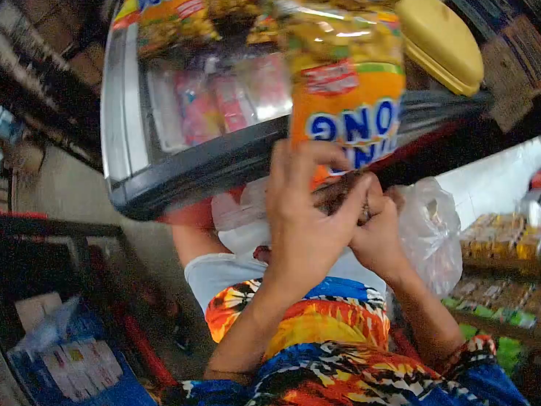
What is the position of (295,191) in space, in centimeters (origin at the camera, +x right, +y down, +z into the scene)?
(1.7, -0.8, 14.7)

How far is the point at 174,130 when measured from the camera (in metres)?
0.289

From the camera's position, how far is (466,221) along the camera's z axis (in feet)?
3.812

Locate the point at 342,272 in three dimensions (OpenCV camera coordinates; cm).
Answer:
(14.5, 13.9, 42.5)

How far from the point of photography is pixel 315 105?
0.129 metres

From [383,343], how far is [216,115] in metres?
0.512

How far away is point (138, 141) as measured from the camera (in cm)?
20.3

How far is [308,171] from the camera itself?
14.5cm

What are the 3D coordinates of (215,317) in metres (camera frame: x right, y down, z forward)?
(-0.112, 0.229, 0.403)

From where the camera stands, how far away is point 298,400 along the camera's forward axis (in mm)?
144

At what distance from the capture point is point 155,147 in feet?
0.733

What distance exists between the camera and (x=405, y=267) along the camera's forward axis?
0.683 feet

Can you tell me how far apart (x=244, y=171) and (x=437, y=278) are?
54.4cm

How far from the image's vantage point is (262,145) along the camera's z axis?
7.36 inches
